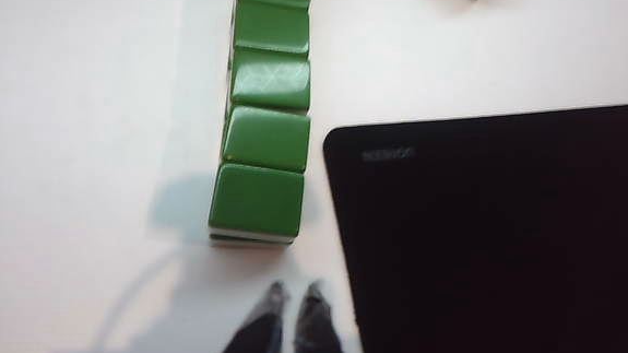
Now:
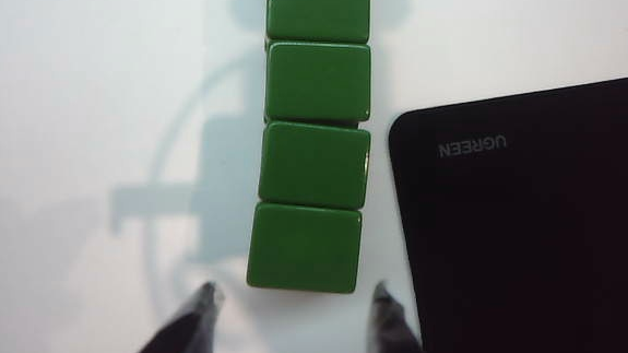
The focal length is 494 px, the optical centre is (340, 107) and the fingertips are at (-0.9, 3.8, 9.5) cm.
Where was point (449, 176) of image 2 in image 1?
[371, 176]
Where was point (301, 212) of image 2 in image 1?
[257, 172]
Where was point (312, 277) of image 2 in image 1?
[264, 221]
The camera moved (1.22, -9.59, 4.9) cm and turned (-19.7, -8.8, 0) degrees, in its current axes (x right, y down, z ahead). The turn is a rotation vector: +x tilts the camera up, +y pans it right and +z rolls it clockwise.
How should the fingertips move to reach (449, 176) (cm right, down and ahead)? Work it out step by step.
Match in image 1: (371, 176)
Lens distortion: small
Corrected for the turn = (371, 176) rotated by (19.7, 8.8, 0) degrees = (450, 4)
Shift in y = 4 − 176 = -172 px
Pixels from centre = 4 − 107 = -103 px
Depth = (focal length × move down − pixels from centre × move ahead) ÷ shift = (494 × (-9.59) − (-103) × 4.9) ÷ (-172) = (-4737.46 − (-504.7)) ÷ (-172) = -4232.76 ÷ (-172) = 24.6 cm
Right of the camera = (x − centre x) × depth ÷ focal length = (449 − 340) × 24.6 ÷ 494 = 5.4 cm
Down from the camera = (y − centre y) × depth ÷ focal length = (176 − 107) × 24.6 ÷ 494 = 3.4 cm
From the fingertips = (right, down, depth) − fingertips = (5.4, 3.4, 24.6) − (-0.9, 3.8, 9.5) = (6.3, -0.4, 15.1) cm
Would closing now pinch that exact spot? no
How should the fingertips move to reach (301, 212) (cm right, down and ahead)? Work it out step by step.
Match in image 1: (257, 172)
Lens distortion: small
Corrected for the turn = (257, 172) rotated by (19.7, 8.8, 0) degrees = (334, 0)
Shift in y = 0 − 212 = -212 px
Pixels from centre = 0 − 107 = -107 px
Depth = (focal length × move down − pixels from centre × move ahead) ÷ shift = (494 × (-9.59) − (-107) × 4.9) ÷ (-212) = (-4737.46 − (-524.3)) ÷ (-212) = -4213.16 ÷ (-212) = 19.9 cm
Right of the camera = (x − centre x) × depth ÷ focal length = (301 − 340) × 19.9 ÷ 494 = -1.6 cm
Down from the camera = (y − centre y) × depth ÷ focal length = (212 − 107) × 19.9 ÷ 494 = 4.2 cm
From the fingertips = (right, down, depth) − fingertips = (-1.6, 4.2, 19.9) − (-0.9, 3.8, 9.5) = (-0.7, 0.4, 10.4) cm
Would closing now pinch that exact spot? no
